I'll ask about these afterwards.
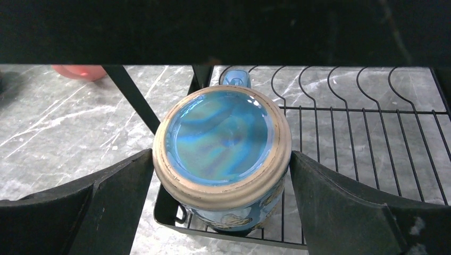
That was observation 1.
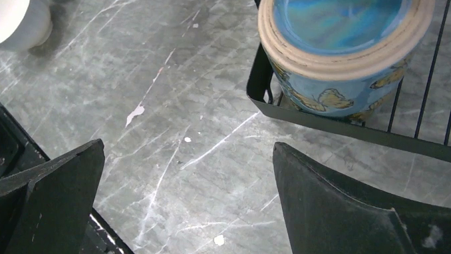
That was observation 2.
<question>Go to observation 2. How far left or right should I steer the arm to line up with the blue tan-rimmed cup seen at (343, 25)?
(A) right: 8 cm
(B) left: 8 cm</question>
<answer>A</answer>
